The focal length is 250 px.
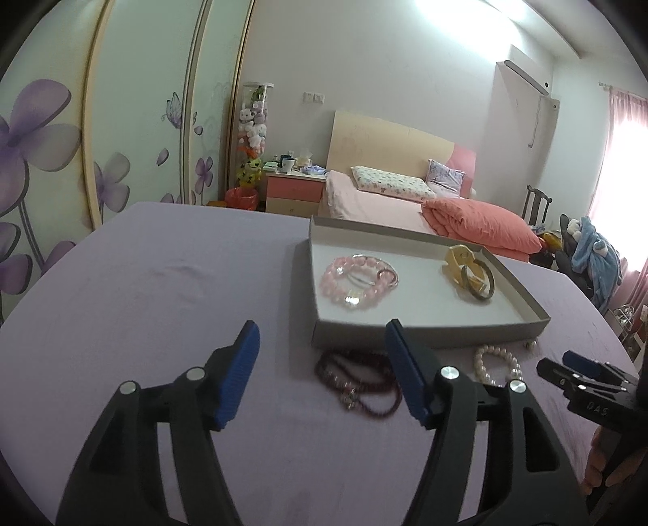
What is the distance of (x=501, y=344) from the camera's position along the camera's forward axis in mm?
228

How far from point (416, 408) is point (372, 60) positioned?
240.9 cm

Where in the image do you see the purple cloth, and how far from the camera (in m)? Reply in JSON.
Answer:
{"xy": [162, 291], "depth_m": 0.219}

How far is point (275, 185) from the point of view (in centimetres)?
184.9

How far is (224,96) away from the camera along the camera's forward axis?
4.945ft

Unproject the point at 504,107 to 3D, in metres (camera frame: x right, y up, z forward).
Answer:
(1.967, 1.690, 1.737)

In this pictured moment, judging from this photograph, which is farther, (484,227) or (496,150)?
(496,150)

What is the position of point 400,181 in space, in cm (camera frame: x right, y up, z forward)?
(62.3, 65.8, 185.5)

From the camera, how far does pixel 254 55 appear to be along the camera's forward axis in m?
1.516

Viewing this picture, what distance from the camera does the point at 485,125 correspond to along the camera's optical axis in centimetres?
187.2

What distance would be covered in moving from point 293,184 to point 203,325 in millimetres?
1785

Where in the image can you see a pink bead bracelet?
(352, 279)

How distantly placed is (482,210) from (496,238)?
18.7cm

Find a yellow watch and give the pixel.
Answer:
[462, 263]

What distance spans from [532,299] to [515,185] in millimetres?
2958

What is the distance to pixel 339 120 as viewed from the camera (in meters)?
1.855

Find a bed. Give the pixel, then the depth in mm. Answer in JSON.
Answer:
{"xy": [389, 202], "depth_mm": 1641}

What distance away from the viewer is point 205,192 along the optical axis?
64.52 inches

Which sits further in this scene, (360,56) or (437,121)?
(437,121)

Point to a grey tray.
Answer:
[425,338]

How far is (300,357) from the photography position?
0.191m

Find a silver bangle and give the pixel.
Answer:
(377, 269)
